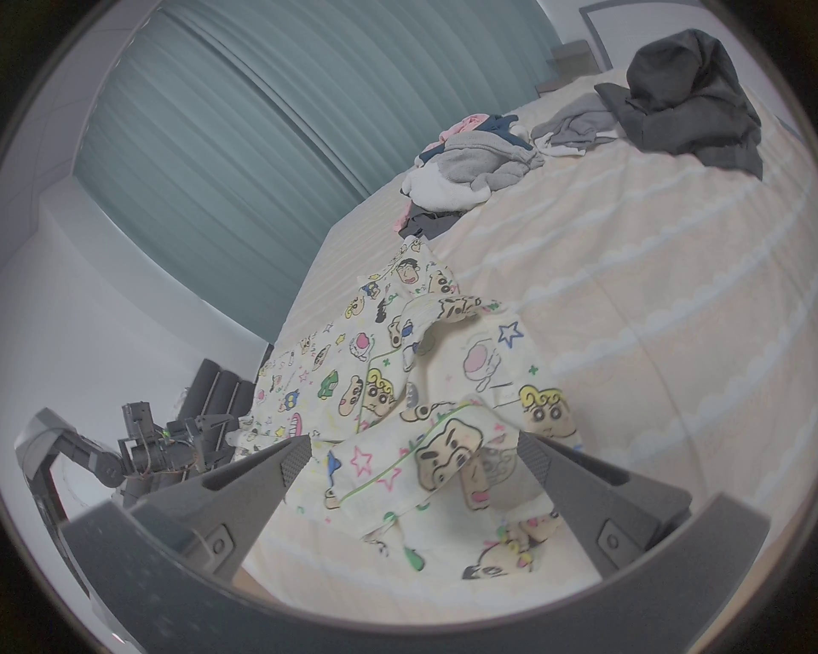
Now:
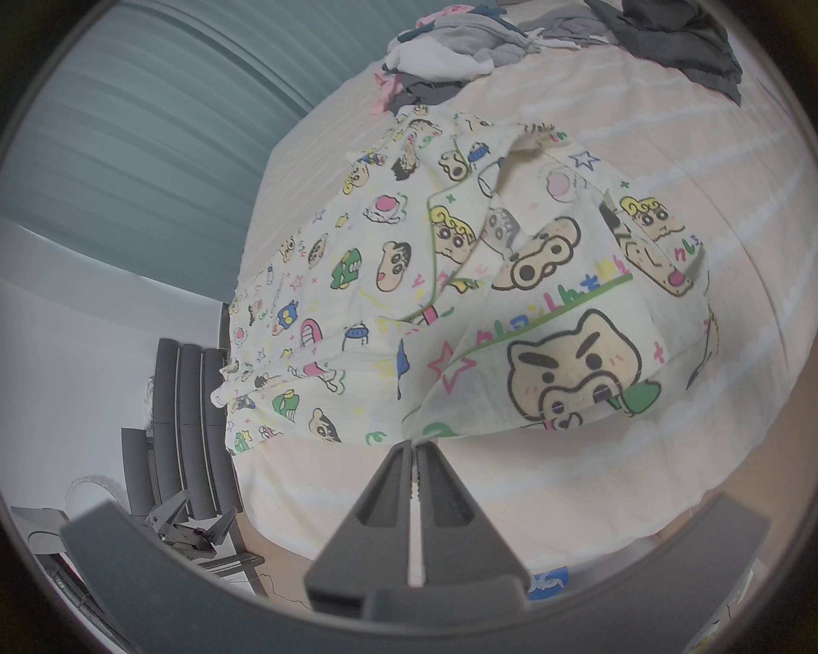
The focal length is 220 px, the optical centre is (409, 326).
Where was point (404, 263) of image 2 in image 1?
[357, 398]
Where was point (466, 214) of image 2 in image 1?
[393, 378]
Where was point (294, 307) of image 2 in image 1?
[296, 395]
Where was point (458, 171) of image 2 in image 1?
[396, 340]
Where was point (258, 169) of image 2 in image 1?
[319, 239]
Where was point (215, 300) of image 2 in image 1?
[262, 339]
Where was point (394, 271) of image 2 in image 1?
[351, 401]
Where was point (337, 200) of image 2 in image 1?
[340, 320]
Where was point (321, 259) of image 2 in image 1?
[320, 367]
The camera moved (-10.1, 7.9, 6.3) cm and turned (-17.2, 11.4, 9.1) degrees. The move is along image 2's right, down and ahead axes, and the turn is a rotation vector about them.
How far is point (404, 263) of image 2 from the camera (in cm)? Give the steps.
Same point in image 1: (357, 398)
Lens distortion: small
Corrected for the turn = (357, 398) rotated by (17.2, -11.4, -9.1) degrees = (320, 343)
Shift in x = 320 − 404 = -84 px
Pixels from centre = 320 − 409 = -89 px
Depth = (focal length × move right − pixels from centre × move ahead) ÷ shift = (220 × (-10.1) − (-89) × 6.3) ÷ (-84) = (-2222 − (-560.7)) ÷ (-84) = -1661.3 ÷ (-84) = 19.8 cm
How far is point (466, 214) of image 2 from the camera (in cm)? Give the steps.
Same point in image 1: (393, 378)
Lens distortion: too large to triangulate
Depth ≈ 15.7 cm
